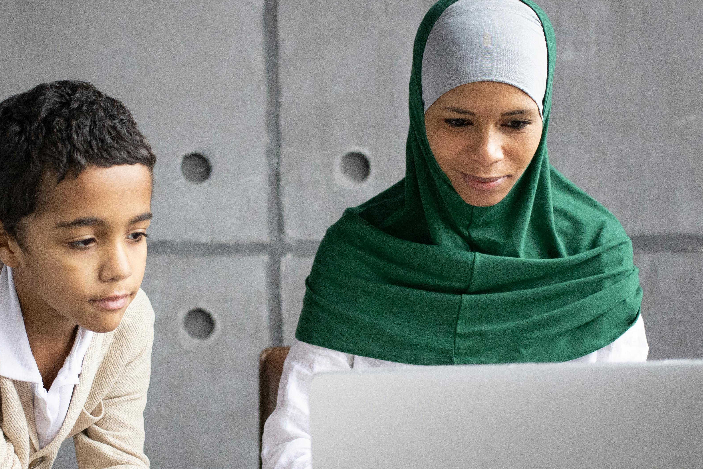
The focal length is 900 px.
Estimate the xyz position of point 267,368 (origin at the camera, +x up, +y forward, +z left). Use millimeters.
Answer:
(-230, 1533, 144)

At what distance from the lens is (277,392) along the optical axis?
150 cm

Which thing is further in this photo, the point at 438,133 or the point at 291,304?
the point at 291,304

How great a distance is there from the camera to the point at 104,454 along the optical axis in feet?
4.26

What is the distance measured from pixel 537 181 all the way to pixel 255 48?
3.62 ft

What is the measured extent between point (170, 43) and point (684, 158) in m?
1.36

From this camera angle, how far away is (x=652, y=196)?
2433 millimetres

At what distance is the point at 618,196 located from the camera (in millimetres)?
2434

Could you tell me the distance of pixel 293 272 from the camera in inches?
94.0

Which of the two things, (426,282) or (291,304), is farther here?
(291,304)

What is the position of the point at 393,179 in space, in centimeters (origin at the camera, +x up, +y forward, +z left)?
(14, 239, -11)

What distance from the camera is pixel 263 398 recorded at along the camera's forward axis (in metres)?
1.51

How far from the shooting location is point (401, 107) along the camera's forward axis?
2390 millimetres

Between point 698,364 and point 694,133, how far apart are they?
179cm

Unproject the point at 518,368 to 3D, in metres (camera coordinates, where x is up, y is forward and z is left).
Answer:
(-0.12, 0.79, -0.14)

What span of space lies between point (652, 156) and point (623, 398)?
5.80 feet

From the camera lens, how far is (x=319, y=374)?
2.56 feet

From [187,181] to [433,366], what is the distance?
139 cm

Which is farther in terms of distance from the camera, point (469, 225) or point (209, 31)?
point (209, 31)

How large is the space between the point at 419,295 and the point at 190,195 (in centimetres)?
106

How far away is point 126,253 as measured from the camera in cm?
108
